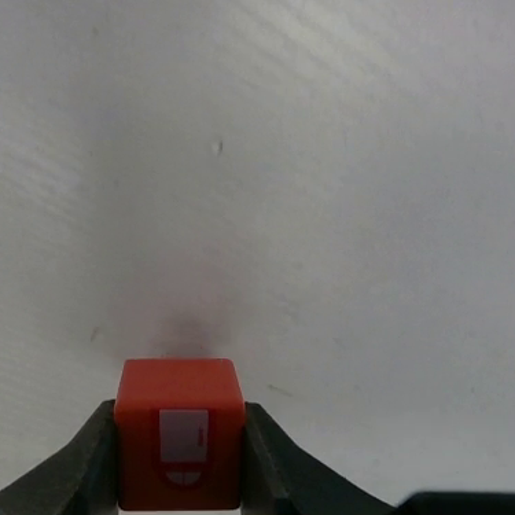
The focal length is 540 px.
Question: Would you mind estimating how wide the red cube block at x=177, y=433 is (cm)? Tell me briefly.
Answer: Maybe 2.7 centimeters.

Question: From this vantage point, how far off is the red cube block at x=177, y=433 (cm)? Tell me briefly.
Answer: I'd estimate 12.2 centimeters.

